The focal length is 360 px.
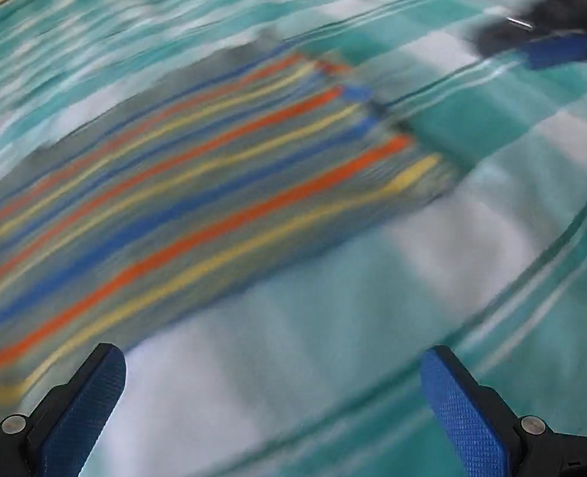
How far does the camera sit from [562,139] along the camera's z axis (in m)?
0.211

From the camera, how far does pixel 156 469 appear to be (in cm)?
12.2

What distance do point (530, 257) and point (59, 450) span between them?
21.2 centimetres

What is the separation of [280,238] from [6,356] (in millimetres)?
186

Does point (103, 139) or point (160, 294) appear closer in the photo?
point (160, 294)

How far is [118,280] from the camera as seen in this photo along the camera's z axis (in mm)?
184

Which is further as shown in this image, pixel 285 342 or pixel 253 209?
pixel 253 209

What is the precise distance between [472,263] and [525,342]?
0.048 m

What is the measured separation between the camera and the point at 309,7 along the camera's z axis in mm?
389

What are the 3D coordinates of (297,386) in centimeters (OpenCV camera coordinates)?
(0.2, 6.0, 14.0)

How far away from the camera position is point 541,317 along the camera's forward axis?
0.459ft

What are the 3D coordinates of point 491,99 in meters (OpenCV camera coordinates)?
(0.161, -0.112, 0.245)

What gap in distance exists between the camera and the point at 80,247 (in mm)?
205

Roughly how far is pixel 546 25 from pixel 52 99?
506 mm

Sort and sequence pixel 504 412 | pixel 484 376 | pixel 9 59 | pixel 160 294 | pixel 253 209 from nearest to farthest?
pixel 504 412 → pixel 484 376 → pixel 160 294 → pixel 253 209 → pixel 9 59

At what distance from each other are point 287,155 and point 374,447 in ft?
0.564

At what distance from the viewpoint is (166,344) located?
158 mm

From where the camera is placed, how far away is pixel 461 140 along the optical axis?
222 mm

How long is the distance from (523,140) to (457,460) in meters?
0.212

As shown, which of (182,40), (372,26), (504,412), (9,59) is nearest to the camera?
(504,412)

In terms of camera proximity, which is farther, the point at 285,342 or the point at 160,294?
the point at 160,294

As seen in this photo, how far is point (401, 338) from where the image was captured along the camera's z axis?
0.146 meters

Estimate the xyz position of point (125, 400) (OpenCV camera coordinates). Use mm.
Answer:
(-77, 75, 143)
